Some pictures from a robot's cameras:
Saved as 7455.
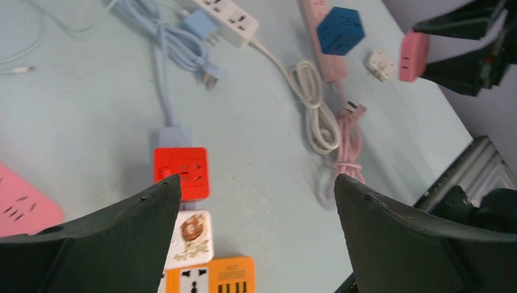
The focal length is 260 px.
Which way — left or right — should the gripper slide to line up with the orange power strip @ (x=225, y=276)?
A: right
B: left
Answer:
B: left
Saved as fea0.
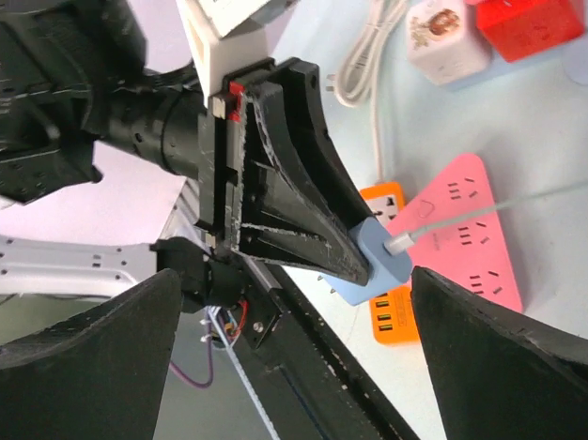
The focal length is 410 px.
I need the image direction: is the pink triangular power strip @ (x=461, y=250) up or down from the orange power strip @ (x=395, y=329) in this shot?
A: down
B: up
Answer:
B: up
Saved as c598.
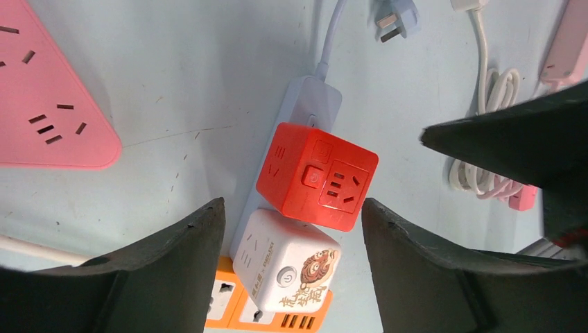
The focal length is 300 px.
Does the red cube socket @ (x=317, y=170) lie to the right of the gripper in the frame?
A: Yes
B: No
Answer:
A: Yes
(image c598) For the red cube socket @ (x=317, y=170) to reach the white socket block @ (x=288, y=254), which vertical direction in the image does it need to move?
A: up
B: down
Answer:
B: down
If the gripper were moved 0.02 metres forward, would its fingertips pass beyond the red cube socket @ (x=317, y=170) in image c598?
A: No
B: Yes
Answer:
A: No
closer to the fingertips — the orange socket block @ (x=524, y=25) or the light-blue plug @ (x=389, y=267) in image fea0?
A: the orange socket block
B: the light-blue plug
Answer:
B: the light-blue plug
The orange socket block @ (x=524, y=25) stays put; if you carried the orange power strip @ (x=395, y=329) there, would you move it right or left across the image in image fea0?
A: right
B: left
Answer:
A: right
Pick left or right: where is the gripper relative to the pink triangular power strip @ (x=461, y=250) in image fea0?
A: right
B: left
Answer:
B: left
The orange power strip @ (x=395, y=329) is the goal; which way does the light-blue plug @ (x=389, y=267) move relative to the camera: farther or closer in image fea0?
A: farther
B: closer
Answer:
A: farther
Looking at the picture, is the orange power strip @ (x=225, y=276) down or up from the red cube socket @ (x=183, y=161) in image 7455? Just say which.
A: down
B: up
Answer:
A: down
